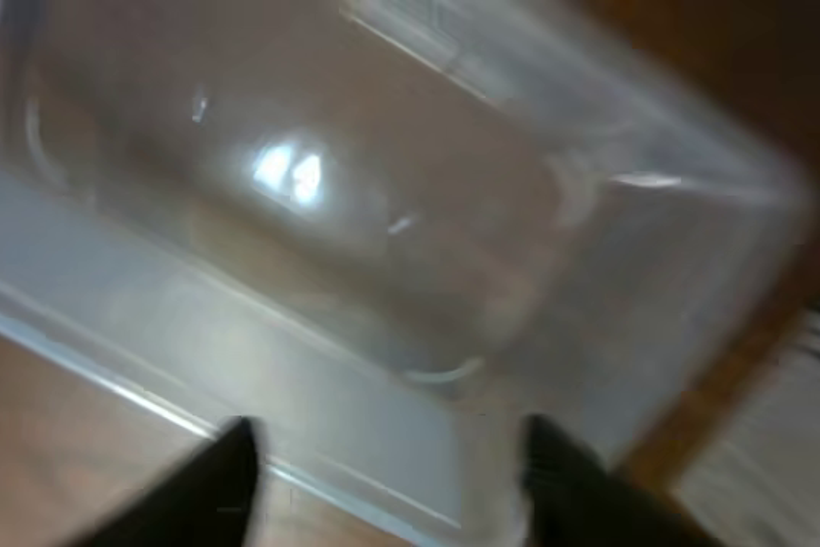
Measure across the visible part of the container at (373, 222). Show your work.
Real size ≈ 41.7 cm
Opposite edges: (8, 29), (690, 379)
Apparent size = √((690 − 8)² + (379 − 29)²) = 767 px
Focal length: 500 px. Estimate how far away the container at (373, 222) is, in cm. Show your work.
Distance = focal length × real size ÷ apparent size = 500 × 41.7 ÷ 767 = 27.2 cm
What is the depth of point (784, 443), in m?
0.264
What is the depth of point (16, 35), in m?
0.251
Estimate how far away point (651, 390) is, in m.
0.290
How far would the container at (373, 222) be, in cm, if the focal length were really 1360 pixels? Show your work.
Distance = focal length × real size ÷ apparent size = 1360 × 41.7 ÷ 767 = 73.9 cm
